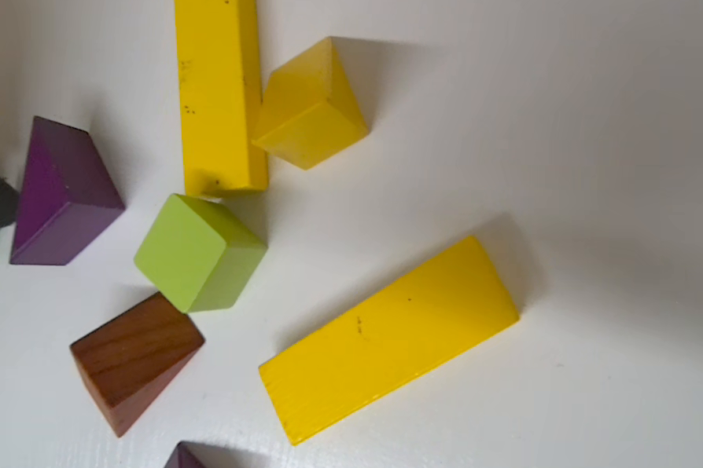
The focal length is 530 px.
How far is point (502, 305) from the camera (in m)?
0.168
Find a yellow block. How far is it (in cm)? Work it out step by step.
Location: (445, 306)
Edge pixels: (273, 405), (499, 275)
Size in the image = sqrt((499 - 273)^2 + (405 - 275)^2) = 261 px
Actual size ≈ 8.9 cm
Depth = focal length * actual size / size in the image = 530 * 8.9 / 261 = 18.1 cm
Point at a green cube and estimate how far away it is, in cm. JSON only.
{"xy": [199, 257], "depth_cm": 18.5}
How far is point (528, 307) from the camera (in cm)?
18.0
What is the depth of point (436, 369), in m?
0.188
